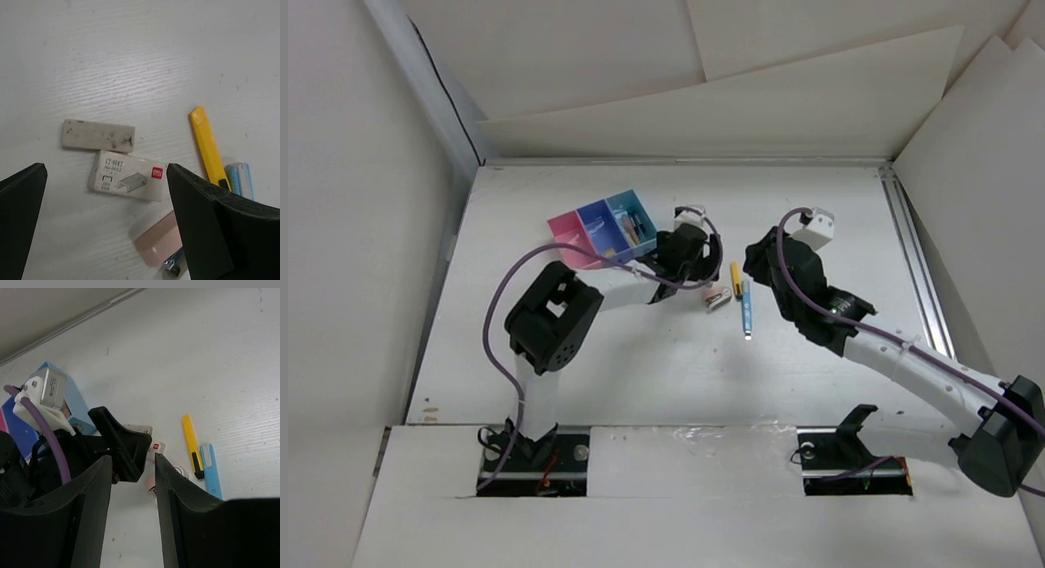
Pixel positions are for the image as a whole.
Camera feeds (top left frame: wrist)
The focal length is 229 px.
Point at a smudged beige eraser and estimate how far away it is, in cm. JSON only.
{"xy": [98, 135], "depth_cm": 17.2}
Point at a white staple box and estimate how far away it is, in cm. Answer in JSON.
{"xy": [128, 177], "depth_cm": 17.0}
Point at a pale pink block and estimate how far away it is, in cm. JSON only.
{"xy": [160, 240], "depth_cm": 16.8}
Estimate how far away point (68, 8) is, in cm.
17.9
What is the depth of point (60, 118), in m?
0.176
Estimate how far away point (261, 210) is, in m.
0.071
